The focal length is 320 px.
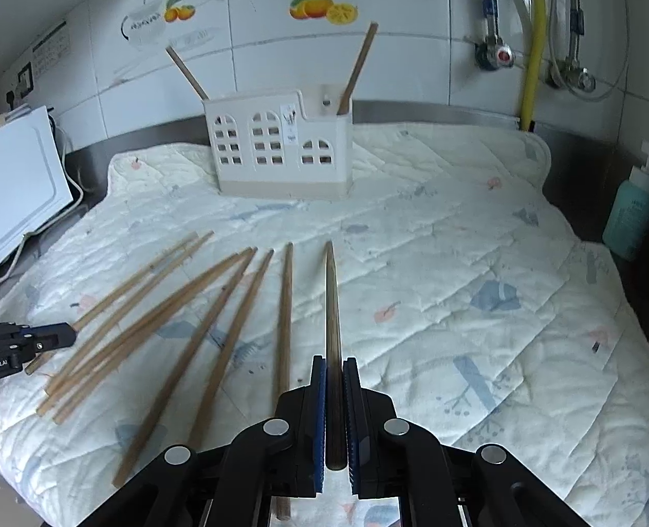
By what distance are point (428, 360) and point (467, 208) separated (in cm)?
24.9

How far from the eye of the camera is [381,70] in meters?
0.400

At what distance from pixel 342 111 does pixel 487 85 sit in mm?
238

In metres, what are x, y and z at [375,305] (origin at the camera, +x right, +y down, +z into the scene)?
(0.039, 0.032, 0.235)

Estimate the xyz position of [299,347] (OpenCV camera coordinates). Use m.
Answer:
(-0.017, 0.056, 0.206)

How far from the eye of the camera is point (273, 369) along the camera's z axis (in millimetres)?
192

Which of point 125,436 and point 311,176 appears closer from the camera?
point 125,436

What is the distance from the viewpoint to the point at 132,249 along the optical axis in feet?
1.097

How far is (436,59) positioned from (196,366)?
1.569 feet

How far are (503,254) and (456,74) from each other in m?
0.290

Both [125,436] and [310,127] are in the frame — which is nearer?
[125,436]

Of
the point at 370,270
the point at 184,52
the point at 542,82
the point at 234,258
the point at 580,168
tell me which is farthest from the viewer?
the point at 184,52

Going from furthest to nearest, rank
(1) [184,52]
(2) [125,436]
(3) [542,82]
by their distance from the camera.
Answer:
(1) [184,52]
(3) [542,82]
(2) [125,436]

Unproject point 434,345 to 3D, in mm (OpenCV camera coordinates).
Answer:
(74, 54, 198)

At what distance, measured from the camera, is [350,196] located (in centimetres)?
40.0

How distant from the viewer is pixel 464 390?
166 millimetres

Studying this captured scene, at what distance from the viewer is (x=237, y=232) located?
0.341 m

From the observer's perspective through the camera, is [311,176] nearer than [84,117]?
Yes

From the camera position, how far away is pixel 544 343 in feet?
0.608

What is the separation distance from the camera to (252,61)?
0.420 m

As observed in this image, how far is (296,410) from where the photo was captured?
0.282 feet

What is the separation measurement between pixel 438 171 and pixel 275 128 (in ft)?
0.785

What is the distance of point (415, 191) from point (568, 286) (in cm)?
23.9
